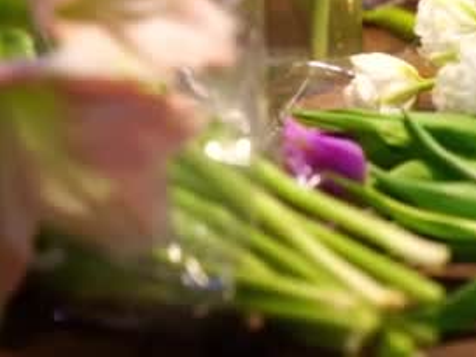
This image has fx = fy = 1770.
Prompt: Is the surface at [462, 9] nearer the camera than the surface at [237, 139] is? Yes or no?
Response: no

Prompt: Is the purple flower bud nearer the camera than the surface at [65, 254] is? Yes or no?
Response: no

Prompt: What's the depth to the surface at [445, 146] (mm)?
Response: The surface at [445, 146] appears at a camera distance of 1249 millimeters.

